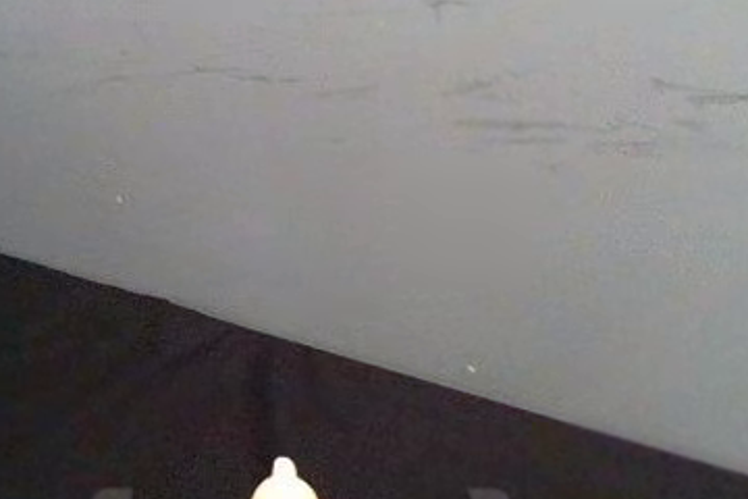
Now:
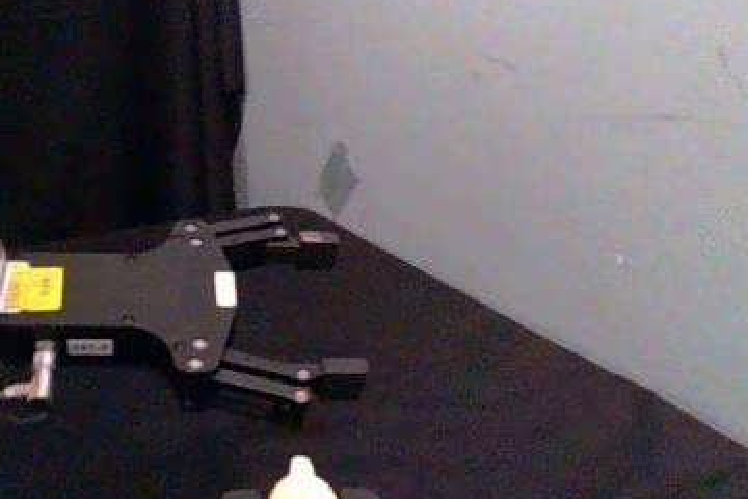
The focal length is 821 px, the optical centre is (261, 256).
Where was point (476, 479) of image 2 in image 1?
[13, 402]
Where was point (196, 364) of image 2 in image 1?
out of view
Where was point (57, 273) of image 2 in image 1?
out of view
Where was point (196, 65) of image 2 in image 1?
out of view
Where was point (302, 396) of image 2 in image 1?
out of view
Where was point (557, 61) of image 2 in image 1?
[34, 45]
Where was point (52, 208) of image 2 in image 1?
out of view
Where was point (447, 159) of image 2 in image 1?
out of view
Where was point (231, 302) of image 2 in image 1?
out of view
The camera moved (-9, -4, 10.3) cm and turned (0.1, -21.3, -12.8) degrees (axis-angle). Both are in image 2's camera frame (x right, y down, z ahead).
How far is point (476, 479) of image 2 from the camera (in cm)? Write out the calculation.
In image 1: (13, 402)
Lens distortion: small
Corrected for the turn = (13, 402) rotated by (-0.1, 21.3, 12.8) degrees = (298, 374)
Disparity in x = 298 - 476 = -178 px
Pixels from centre = 298 - 261 = 37 px
Depth = (focal length * move right - pixels from centre * move ahead) / disparity = (821 * (-9) - 37 * 10.3) / (-178) = (-7389 - 381.1) / (-178) = -7770.1 / (-178) = 43.7 cm
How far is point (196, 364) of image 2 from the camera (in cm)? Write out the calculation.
In image 1: out of view, so can't triangulate
Depth: about 31.1 cm
